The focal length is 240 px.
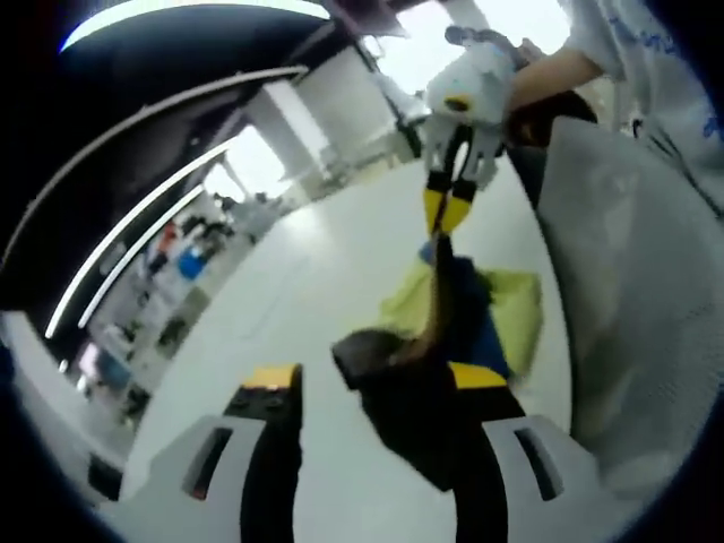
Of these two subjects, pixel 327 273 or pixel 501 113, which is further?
pixel 327 273

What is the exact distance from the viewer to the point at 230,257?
216.6cm

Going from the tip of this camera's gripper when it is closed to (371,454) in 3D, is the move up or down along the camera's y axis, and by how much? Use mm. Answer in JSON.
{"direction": "down", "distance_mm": 141}

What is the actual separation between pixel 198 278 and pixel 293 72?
4255 millimetres

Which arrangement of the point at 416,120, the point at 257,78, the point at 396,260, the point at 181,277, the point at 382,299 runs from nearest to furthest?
the point at 382,299 → the point at 396,260 → the point at 416,120 → the point at 181,277 → the point at 257,78

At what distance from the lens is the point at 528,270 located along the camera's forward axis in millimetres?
260

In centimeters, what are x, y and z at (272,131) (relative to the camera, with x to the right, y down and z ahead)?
(-184.5, -250.6, 369.7)

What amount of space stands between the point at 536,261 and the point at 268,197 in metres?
3.180

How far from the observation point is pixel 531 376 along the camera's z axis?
0.569 feet

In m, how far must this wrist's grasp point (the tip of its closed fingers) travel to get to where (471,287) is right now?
0.172

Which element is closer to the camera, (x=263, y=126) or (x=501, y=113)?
(x=501, y=113)

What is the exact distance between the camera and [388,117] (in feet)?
12.691

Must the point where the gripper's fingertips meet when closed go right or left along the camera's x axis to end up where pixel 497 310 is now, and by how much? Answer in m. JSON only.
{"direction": "right", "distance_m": 0.134}

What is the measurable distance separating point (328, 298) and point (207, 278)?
2.097m

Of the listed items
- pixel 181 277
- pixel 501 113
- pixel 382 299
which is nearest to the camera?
pixel 501 113

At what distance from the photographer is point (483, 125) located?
0.186 meters

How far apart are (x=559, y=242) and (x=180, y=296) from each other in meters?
2.610

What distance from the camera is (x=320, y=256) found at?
2.017 ft

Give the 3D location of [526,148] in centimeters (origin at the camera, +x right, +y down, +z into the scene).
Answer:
(58.8, -45.0, 70.0)

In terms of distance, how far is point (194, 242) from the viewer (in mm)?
4128

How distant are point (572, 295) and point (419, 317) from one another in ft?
0.659

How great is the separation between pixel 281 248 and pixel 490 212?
730 millimetres

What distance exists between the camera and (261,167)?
14.744 ft

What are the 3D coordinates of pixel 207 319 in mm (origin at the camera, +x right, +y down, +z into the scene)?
(-633, 201, 761)

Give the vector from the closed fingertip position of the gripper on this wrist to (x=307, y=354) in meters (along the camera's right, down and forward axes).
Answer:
(-0.101, 0.089, 0.236)

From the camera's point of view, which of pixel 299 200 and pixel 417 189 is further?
pixel 299 200

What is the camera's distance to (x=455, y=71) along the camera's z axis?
145 mm
